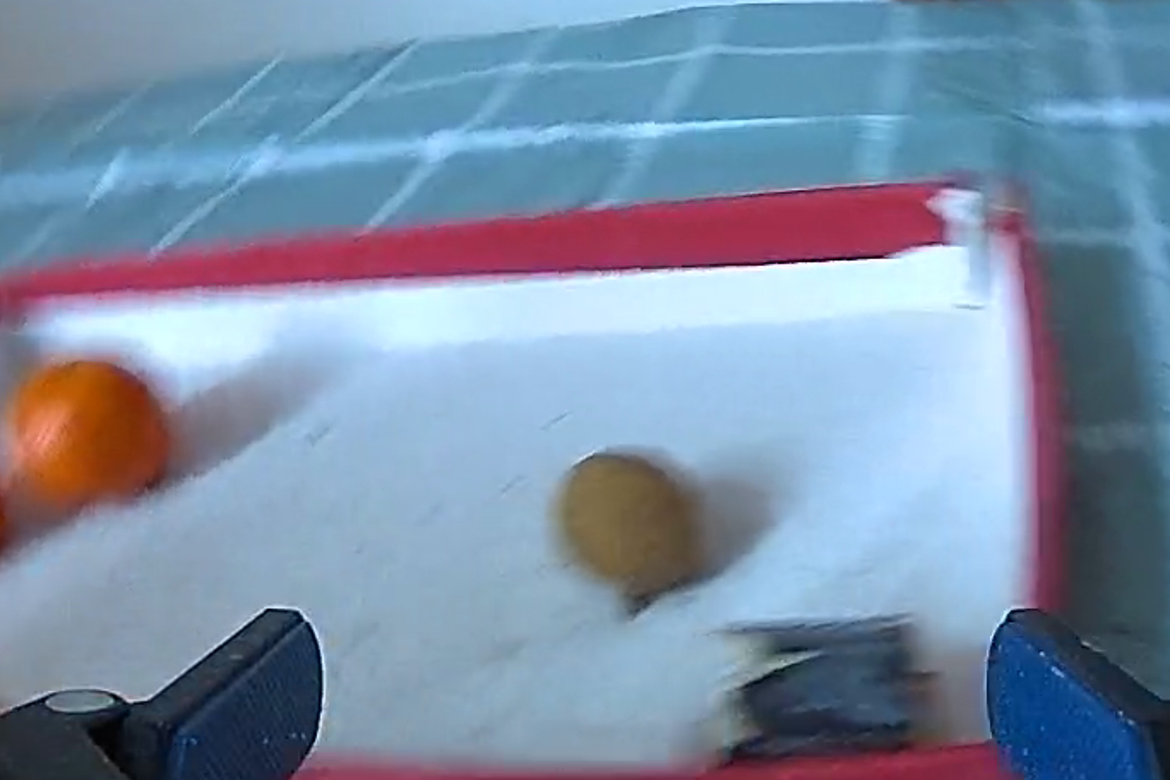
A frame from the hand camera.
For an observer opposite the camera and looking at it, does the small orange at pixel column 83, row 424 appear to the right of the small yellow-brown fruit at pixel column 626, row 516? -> yes
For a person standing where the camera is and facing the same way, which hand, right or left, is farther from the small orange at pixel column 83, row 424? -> right
